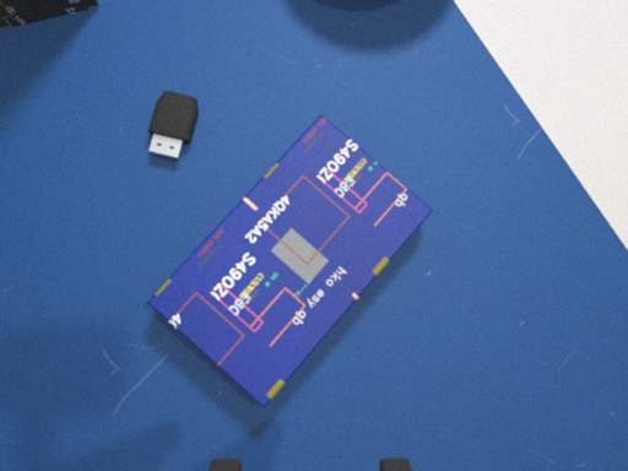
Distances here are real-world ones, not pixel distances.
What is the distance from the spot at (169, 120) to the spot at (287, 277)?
around 0.095 metres
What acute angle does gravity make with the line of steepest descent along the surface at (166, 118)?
around 90 deg
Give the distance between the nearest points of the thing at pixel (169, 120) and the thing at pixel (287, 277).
around 0.039 metres
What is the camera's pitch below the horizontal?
around 82 deg
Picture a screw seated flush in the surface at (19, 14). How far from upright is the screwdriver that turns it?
around 90 deg
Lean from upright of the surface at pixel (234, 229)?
around 90 deg
